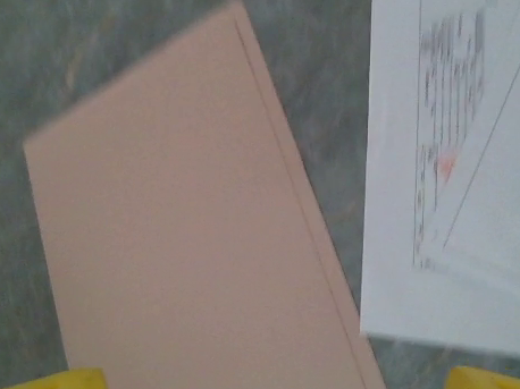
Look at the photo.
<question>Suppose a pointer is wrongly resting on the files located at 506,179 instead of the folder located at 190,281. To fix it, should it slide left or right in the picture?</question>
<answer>left</answer>
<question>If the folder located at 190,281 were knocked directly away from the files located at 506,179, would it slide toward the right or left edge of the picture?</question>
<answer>left</answer>
